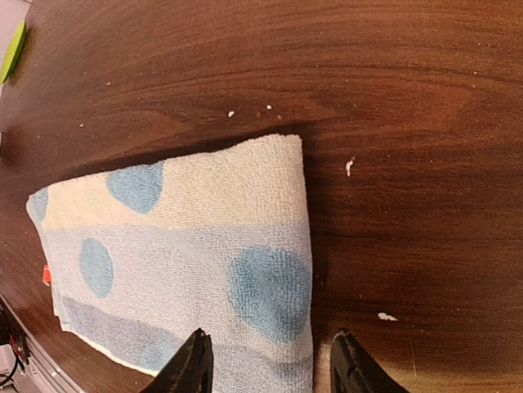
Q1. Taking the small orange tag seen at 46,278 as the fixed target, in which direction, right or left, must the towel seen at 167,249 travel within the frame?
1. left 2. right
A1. 1

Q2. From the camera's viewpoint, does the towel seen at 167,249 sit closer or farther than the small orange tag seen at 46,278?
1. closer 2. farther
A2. 1

